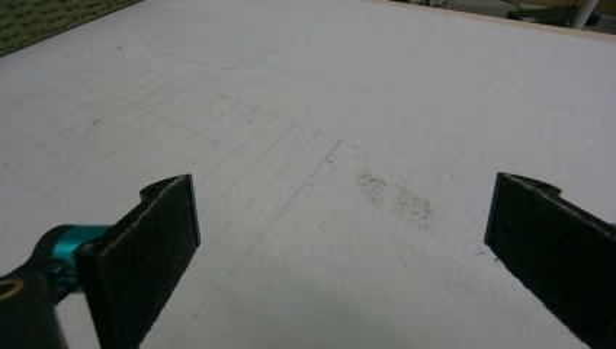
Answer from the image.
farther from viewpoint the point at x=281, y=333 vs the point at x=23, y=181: The point at x=23, y=181
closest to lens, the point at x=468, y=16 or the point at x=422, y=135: The point at x=422, y=135
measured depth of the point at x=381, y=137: 226 mm
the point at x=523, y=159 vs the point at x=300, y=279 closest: The point at x=300, y=279
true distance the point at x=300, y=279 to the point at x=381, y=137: 120 mm
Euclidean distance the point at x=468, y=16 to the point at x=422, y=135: 241 mm
